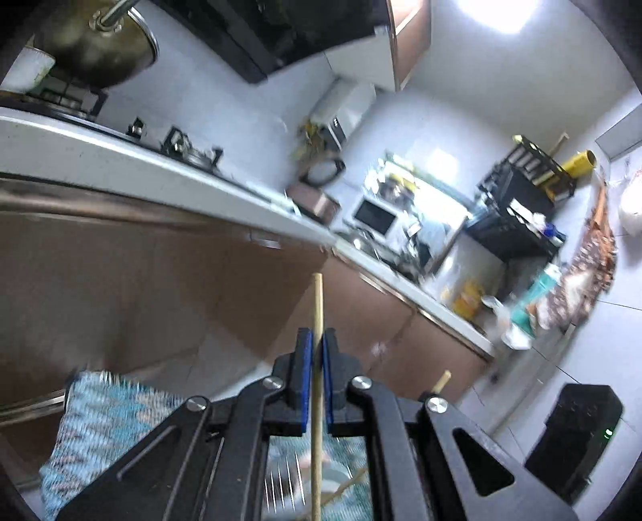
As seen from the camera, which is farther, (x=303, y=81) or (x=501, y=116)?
(x=501, y=116)

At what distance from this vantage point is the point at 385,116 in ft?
4.894

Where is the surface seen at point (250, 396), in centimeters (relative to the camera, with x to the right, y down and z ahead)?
(-2.2, 4.1, 7.1)

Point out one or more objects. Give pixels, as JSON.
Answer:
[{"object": "chopstick", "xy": [316, 304]}]

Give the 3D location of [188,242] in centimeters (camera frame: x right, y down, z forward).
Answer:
(-19.6, -4.2, 33.5)

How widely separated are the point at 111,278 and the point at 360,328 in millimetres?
940

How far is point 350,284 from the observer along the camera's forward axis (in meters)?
1.038

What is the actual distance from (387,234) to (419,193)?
40.5 centimetres

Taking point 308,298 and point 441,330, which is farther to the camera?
point 308,298

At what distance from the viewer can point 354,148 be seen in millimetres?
1558

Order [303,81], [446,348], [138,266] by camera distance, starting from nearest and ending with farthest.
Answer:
1. [138,266]
2. [446,348]
3. [303,81]

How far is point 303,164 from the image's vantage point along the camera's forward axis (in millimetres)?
1470

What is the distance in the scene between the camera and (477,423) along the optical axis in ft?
2.216

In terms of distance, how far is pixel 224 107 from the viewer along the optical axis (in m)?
0.765

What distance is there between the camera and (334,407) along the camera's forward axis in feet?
0.243

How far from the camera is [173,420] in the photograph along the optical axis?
54 mm

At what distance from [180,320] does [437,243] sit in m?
1.288

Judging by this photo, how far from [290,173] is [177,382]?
1303 mm
